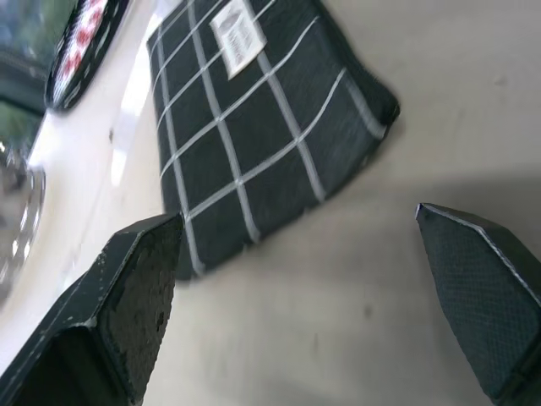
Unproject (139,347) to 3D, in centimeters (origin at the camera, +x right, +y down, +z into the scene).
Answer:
(-2.7, 2.9, 6.7)

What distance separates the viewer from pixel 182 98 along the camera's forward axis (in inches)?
7.87

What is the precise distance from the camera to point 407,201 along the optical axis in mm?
101

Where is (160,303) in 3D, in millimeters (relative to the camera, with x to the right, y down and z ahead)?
(-27, 24, 80)

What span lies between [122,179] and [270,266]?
172 mm

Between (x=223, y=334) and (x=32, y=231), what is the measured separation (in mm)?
345

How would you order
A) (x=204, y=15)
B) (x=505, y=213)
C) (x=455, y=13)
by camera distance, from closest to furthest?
(x=505, y=213)
(x=455, y=13)
(x=204, y=15)

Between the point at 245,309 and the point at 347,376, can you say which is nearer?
the point at 347,376

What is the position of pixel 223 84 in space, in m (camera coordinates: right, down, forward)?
(-0.024, -0.062, 0.173)

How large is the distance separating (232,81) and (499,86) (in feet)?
0.38

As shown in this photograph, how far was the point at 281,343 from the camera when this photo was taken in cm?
11.5

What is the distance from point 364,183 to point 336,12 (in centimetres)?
7.6

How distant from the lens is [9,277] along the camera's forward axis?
0.37 metres

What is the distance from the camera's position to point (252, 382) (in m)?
0.12

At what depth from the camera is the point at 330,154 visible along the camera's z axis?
116mm

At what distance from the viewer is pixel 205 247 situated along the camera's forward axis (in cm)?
14.7

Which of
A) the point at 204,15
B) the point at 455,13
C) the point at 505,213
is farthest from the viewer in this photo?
the point at 204,15

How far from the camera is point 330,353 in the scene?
10.3cm

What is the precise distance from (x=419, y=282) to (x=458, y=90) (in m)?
0.06

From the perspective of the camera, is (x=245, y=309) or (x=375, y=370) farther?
(x=245, y=309)

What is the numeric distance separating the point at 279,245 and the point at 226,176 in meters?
0.04

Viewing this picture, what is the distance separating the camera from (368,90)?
0.367ft
